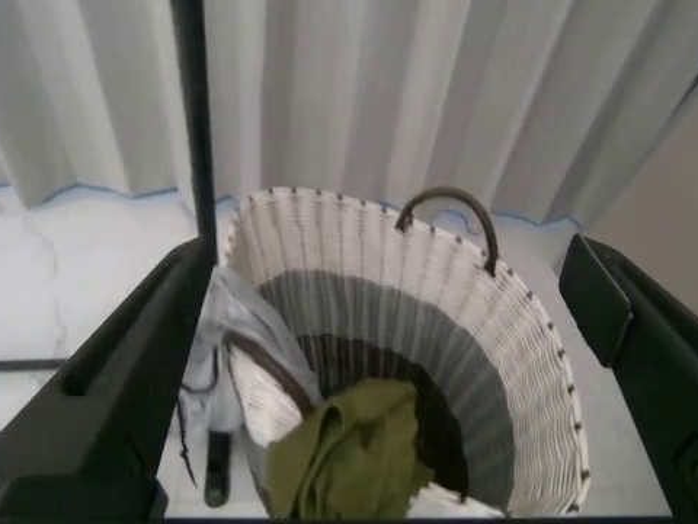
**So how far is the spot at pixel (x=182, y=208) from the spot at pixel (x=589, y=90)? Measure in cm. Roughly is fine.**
Approx. 111 cm

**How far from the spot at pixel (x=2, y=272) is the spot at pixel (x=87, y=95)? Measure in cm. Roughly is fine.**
Approx. 45 cm

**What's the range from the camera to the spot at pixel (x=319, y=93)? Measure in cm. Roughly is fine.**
Approx. 114 cm

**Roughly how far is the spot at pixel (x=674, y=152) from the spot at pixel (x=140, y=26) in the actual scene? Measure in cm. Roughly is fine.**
Approx. 120 cm

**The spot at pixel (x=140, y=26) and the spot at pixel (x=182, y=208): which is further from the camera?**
The spot at pixel (x=182, y=208)

